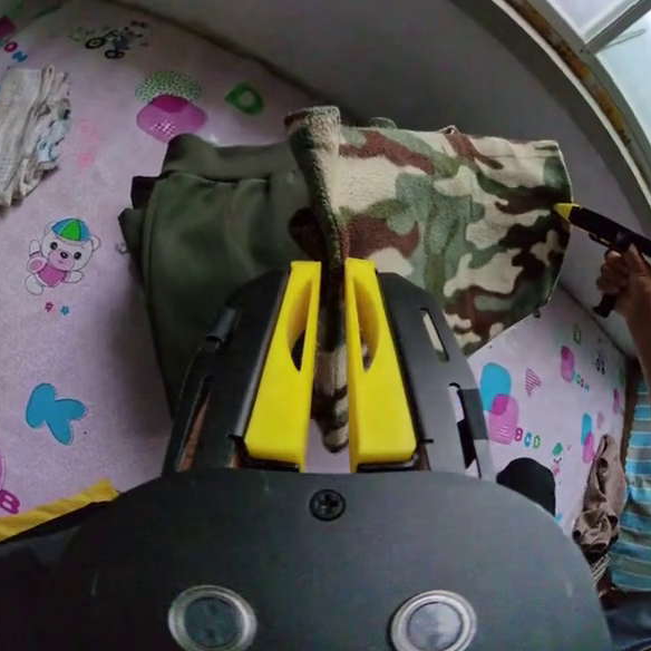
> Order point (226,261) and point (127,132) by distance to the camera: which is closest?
point (226,261)
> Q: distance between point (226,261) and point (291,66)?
26.5 in
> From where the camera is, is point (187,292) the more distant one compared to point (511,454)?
no
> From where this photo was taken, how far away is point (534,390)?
35.5 in
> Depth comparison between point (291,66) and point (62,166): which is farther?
point (291,66)
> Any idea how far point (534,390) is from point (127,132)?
52.5 in
